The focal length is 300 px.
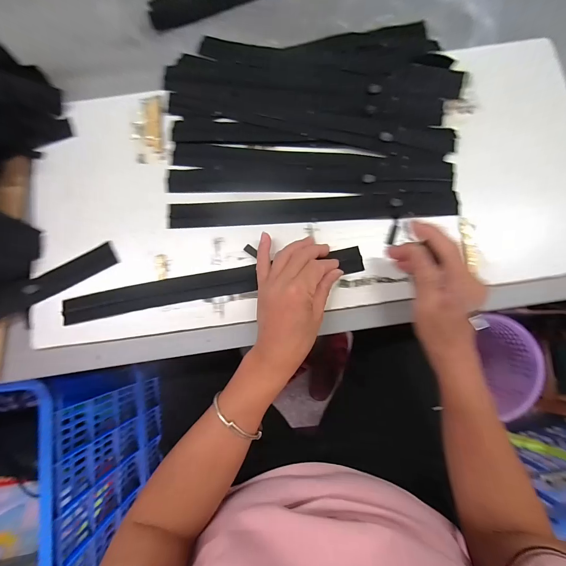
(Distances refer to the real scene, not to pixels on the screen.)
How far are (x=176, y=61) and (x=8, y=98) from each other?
7.99 inches

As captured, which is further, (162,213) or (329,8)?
(329,8)

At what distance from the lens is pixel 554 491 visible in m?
0.652

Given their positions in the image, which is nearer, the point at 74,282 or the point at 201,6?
the point at 74,282

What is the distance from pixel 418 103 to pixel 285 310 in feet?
1.025

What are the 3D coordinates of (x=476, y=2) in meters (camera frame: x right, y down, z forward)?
(0.242, -0.351, 0.375)

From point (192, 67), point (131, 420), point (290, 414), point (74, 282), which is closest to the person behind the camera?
point (74, 282)

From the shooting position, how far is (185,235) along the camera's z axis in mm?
365

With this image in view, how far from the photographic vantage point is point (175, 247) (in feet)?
1.192

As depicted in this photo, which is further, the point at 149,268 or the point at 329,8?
the point at 329,8

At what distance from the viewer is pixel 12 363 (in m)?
0.349

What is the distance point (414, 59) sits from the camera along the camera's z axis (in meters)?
0.375

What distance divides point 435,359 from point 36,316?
0.446 metres

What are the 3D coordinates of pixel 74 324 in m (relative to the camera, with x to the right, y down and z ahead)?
(-0.242, 0.048, 0.348)

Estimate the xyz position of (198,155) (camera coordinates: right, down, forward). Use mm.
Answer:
(-107, -161, 379)

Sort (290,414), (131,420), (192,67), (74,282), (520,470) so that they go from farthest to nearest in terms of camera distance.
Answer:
1. (290,414)
2. (131,420)
3. (192,67)
4. (74,282)
5. (520,470)

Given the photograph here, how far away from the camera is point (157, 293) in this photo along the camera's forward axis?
35.2cm

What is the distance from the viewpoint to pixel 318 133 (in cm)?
37.2

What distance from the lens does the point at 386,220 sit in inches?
14.30

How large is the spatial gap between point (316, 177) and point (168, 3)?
1.048 ft

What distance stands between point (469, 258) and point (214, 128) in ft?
1.156

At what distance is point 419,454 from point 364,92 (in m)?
0.495

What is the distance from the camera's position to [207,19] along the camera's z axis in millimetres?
416
